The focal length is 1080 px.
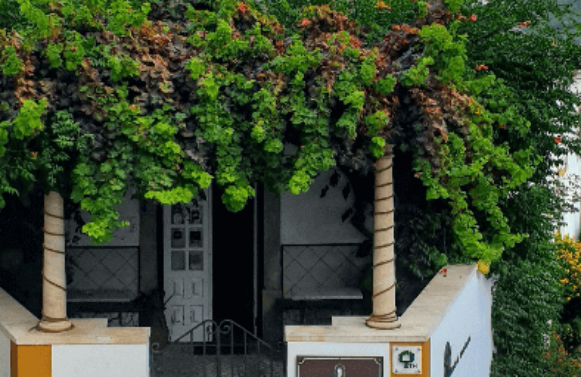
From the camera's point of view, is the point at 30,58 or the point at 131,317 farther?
the point at 131,317

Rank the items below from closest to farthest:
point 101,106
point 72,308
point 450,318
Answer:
point 101,106 → point 450,318 → point 72,308

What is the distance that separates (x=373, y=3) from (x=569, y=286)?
1235cm

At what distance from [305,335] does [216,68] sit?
2.13m

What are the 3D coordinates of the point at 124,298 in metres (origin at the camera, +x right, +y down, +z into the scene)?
(-1.75, 1.16, 11.35)

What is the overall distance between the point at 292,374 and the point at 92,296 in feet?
12.3

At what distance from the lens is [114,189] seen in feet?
25.0

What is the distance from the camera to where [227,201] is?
8.01 meters

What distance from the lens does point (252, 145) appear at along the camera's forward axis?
26.8 ft

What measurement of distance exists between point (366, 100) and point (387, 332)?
178cm

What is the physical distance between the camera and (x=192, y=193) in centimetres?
781

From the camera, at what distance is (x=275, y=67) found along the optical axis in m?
7.94

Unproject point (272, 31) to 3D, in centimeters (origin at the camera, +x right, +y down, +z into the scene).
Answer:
(-14, -122, 839)

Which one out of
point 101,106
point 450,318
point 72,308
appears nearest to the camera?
point 101,106

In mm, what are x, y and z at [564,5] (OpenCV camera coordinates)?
(2555, -1720, 10235)

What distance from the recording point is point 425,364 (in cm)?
834

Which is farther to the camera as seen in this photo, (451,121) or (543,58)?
(543,58)

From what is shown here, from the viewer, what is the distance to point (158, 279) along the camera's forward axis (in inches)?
457

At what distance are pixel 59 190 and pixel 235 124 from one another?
4.61 ft

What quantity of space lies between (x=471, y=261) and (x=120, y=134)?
4141 mm

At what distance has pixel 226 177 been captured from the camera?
7.88m

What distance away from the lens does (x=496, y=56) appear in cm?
982

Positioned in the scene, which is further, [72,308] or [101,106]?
[72,308]
